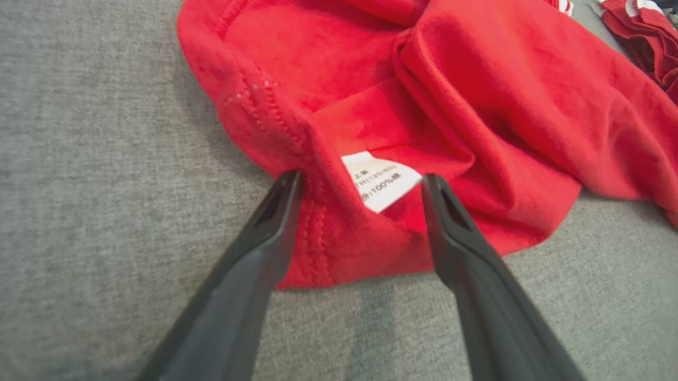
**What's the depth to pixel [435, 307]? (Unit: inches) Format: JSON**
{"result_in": 4.7}

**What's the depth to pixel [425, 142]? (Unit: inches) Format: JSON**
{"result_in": 5.0}

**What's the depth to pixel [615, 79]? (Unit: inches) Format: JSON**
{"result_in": 7.3}

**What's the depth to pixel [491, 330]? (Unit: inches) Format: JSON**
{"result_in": 2.5}

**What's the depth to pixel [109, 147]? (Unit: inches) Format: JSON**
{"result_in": 3.6}

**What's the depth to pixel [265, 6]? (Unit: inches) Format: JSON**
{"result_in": 4.9}

